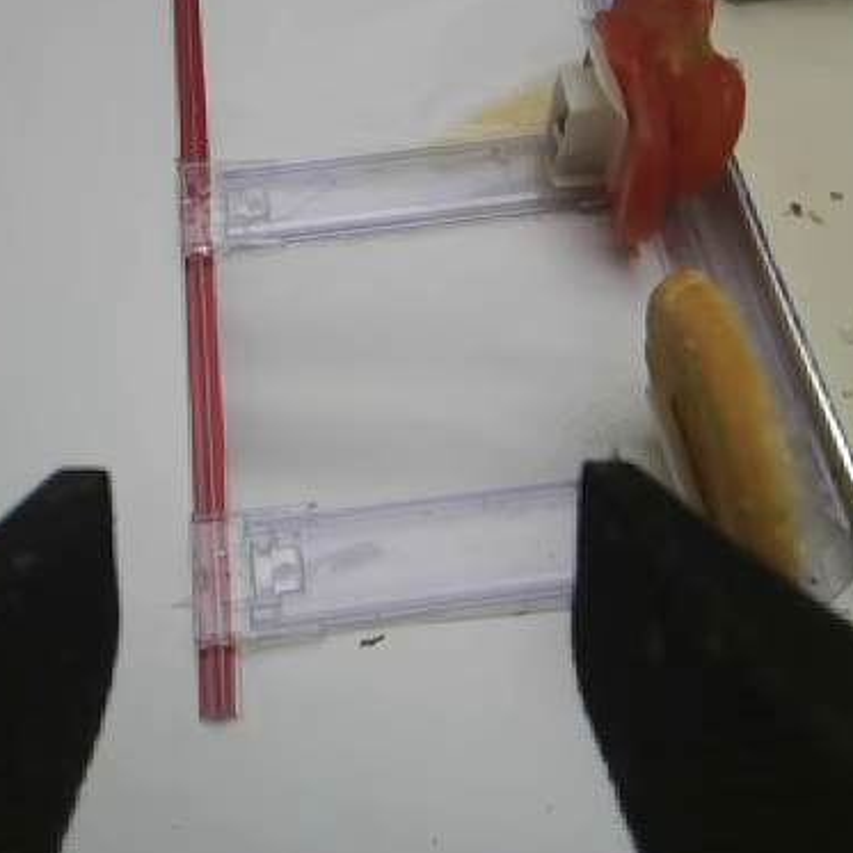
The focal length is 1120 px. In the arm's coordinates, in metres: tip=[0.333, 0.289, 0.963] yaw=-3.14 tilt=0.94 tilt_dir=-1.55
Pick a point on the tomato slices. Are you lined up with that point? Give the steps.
Tomato slices: at (664, 110)
Spot straight below the gripper: (361, 820)
Error right in the image ~ 0.101 m
Error up in the image ~ 0.198 m
Image right, in the arm's axes = (cos(yaw), sin(yaw)) = (cos(-3.14), sin(-3.14)) = (-1.000, -0.002)
Image up, in the arm's axes = (-sin(yaw), cos(yaw)) = (0.002, -1.000)
Move = error right * image right + error up * image up = 0.101 * (-1.000, -0.002) + 0.198 * (0.002, -1.000) = (-0.101, -0.198) m
New position = tip + move = (0.333, 0.289) + (-0.101, -0.198) = (0.232, 0.091) m
Length of the move = sqrt((-0.101)**2 + (-0.198)**2) = 0.222 m
Lined up (within 0.02 m)? 0.222 >= 0.02, so no
